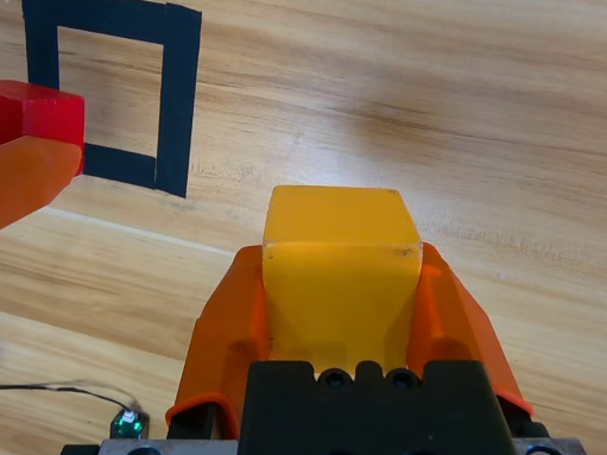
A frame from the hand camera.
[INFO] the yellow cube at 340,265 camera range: 0.119 m
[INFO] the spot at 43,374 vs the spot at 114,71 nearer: the spot at 114,71
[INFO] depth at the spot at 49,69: 0.268 m
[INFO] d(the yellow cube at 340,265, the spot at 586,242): 0.187 m
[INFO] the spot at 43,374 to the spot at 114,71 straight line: 0.238 m
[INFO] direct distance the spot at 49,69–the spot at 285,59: 0.139 m
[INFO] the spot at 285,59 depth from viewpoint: 0.240 m
